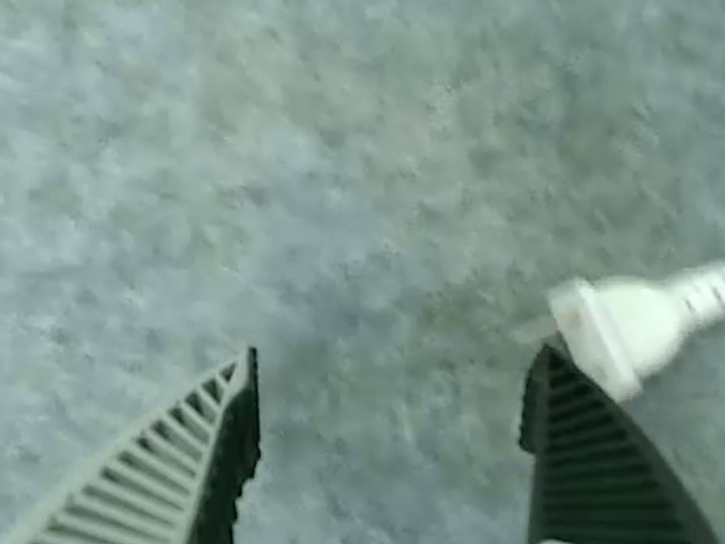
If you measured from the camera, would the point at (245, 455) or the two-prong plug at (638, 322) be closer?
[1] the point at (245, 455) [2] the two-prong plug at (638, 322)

1

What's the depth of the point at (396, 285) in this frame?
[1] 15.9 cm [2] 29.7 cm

1

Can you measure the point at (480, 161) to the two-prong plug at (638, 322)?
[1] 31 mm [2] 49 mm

2

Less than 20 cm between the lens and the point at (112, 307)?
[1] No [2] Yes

2

